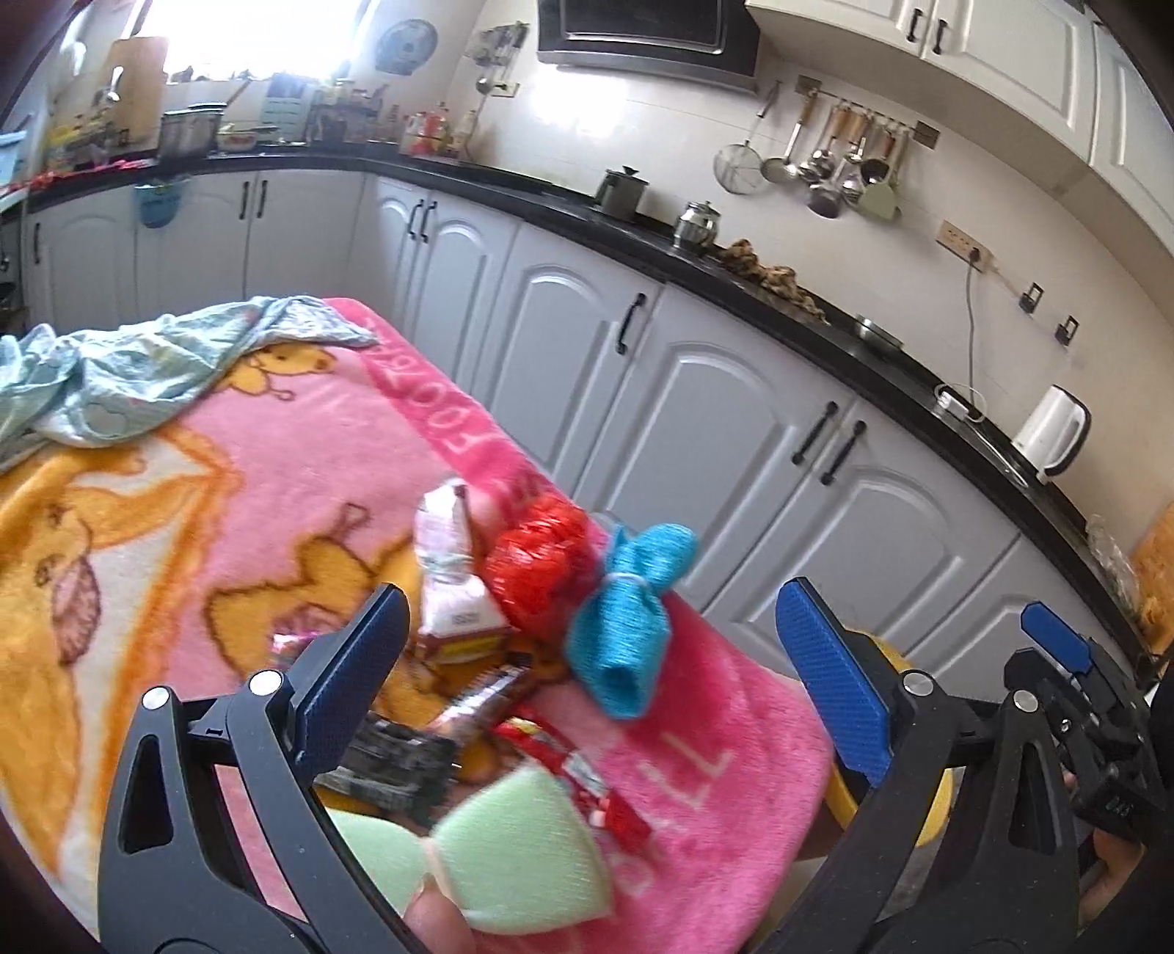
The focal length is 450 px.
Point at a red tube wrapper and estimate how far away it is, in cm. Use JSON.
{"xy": [540, 574], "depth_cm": 24.9}
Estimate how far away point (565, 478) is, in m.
1.065
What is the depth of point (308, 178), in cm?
106.2
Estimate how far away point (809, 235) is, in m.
1.031
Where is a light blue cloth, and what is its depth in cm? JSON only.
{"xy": [617, 641], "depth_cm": 23.8}
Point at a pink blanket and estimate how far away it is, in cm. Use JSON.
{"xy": [263, 511], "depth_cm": 25.8}
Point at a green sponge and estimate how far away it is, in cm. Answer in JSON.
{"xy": [511, 849], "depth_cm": 13.7}
